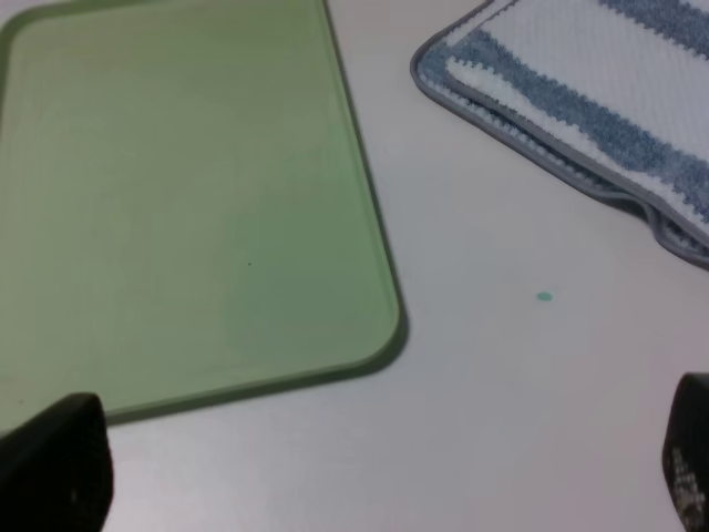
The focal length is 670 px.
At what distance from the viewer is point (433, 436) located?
14.82 inches

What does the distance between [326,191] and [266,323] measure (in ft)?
0.361

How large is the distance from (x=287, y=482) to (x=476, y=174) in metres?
0.246

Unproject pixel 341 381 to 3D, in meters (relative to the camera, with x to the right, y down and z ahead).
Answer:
(-0.006, 0.061, 0.396)

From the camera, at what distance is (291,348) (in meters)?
0.407

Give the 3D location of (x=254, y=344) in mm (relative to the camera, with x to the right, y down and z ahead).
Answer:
(-59, 41, 410)

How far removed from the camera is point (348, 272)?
0.435 meters

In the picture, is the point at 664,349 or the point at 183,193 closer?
the point at 664,349

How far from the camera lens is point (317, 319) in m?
0.417

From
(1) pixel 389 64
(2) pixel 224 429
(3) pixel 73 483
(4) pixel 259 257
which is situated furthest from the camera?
(1) pixel 389 64

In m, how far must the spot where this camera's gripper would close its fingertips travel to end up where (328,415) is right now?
0.267

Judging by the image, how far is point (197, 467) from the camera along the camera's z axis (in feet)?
1.222

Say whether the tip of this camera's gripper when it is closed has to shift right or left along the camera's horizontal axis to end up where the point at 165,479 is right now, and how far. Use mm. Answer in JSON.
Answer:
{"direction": "left", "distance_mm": 34}

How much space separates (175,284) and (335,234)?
0.356ft

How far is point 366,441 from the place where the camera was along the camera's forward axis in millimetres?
376

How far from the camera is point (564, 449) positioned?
0.369m

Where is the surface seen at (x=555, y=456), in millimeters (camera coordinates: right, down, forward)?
(111, 97, 368)

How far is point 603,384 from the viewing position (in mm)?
388

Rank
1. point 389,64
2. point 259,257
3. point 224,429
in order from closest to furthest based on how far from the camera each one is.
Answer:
1. point 224,429
2. point 259,257
3. point 389,64

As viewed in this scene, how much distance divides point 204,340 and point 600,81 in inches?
13.54

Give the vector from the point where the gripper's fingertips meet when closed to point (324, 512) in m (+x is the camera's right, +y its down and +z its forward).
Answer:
(-0.018, 0.093, 0.233)

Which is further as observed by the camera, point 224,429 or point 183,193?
point 183,193

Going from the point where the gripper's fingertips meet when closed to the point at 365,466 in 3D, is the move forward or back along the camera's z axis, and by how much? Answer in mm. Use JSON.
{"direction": "forward", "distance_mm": 245}

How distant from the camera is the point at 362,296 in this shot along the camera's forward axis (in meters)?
0.424

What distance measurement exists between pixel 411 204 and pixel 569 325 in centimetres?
13.3

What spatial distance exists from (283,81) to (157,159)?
117mm

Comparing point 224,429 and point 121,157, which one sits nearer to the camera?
point 224,429
